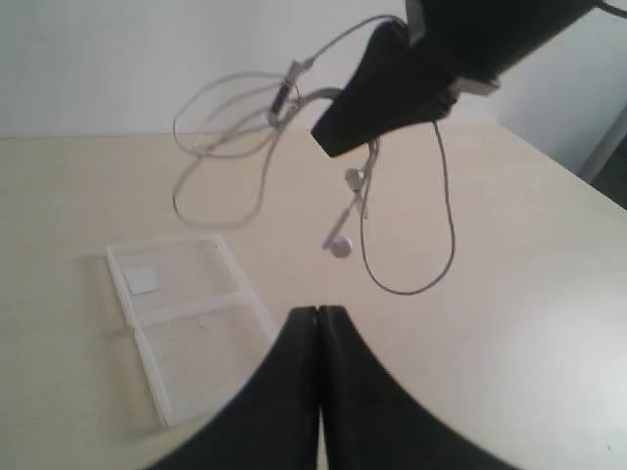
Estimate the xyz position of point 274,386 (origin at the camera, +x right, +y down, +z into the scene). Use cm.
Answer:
(-0.6, 2.9, 8.0)

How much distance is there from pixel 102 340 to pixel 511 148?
0.835 m

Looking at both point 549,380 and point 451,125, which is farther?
point 451,125

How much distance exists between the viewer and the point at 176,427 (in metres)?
0.350

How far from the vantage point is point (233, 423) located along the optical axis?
0.070m

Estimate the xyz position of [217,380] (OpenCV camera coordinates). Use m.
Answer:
(-0.075, 0.134, 0.388)

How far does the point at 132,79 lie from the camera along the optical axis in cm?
57.8

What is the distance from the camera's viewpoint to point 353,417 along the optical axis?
0.070 meters

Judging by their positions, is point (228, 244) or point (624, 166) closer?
point (228, 244)

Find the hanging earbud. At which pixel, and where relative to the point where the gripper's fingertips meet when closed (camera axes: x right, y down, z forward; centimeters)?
(340, 246), offset (3.3, 0.7, 44.5)

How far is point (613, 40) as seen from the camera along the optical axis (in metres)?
1.025

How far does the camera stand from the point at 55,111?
563 mm

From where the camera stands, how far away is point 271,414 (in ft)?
0.235

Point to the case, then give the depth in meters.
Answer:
(186, 327), 0.420 meters

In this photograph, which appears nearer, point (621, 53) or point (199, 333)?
point (199, 333)

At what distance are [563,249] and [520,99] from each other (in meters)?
0.430

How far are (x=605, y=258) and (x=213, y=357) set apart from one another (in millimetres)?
603

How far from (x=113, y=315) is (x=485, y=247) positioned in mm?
470

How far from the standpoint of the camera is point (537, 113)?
3.536 feet
